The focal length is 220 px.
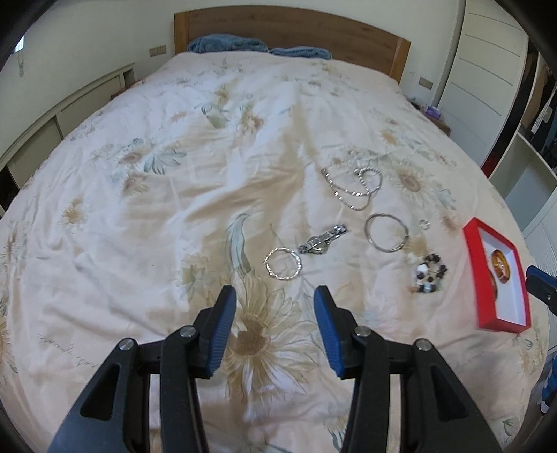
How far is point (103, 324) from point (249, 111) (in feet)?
1.672

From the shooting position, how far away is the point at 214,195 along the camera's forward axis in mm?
258

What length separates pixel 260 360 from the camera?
0.543 feet

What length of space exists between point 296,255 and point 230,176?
0.143 metres

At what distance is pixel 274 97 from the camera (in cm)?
55.0

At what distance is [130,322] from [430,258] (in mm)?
382

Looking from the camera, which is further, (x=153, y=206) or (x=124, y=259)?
(x=153, y=206)

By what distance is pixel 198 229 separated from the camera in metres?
0.225

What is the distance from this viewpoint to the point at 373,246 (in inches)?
10.36

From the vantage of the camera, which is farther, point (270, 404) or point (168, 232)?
point (168, 232)

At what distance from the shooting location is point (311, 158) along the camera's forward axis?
0.354 metres

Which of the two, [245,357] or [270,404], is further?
[245,357]

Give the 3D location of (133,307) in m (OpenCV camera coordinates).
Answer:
(-0.132, 0.072, 0.152)

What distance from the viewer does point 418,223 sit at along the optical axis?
296 millimetres

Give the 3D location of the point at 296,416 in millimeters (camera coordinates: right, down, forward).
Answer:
(17, 163, 131)

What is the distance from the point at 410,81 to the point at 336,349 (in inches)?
87.00

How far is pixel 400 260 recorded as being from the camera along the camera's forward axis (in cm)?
25.0

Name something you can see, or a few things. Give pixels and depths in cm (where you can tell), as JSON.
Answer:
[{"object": "metal watch", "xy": [321, 240], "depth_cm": 26.1}, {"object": "plain silver bangle", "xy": [386, 232]}, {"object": "bed", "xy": [145, 194], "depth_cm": 24.9}, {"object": "twisted silver hoop", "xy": [283, 262]}, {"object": "silver chain necklace", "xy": [353, 185]}]
